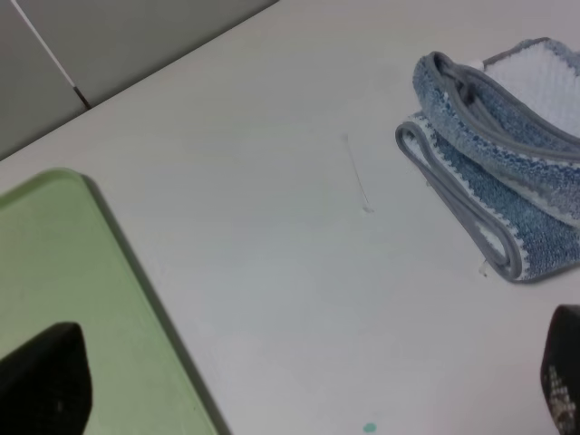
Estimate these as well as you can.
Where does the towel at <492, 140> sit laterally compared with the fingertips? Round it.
14 centimetres right, more or less.
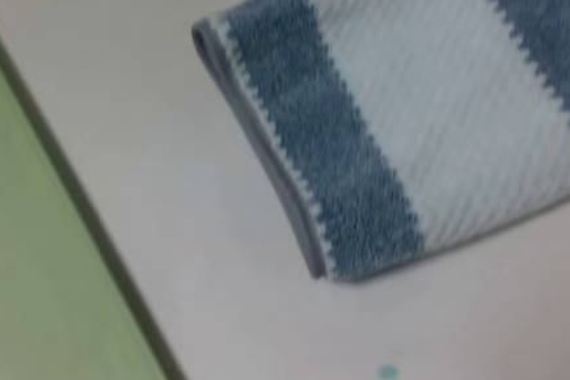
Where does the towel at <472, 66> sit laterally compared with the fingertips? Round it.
11 centimetres right, more or less.
